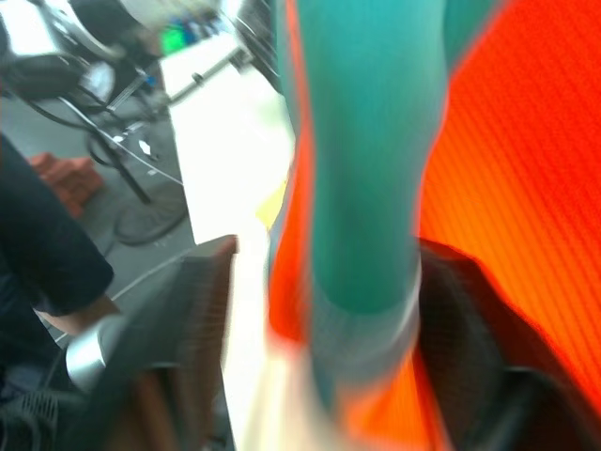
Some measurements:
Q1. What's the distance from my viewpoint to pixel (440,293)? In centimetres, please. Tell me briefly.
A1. The estimated depth of pixel (440,293) from the camera is 6.6 cm.

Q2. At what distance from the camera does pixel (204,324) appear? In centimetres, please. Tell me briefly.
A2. In this image, the depth of pixel (204,324) is roughly 6.7 cm.

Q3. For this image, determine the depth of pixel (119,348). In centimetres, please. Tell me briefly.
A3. Seen from the camera, pixel (119,348) lies at a depth of 6.2 cm.

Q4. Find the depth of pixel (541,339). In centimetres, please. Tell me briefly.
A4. The depth of pixel (541,339) is 6.2 cm.

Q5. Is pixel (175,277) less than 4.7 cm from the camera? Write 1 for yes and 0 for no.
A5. 0

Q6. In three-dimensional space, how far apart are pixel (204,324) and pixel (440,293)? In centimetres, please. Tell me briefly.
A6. A straight line from pixel (204,324) to pixel (440,293) would be 4.3 cm long.

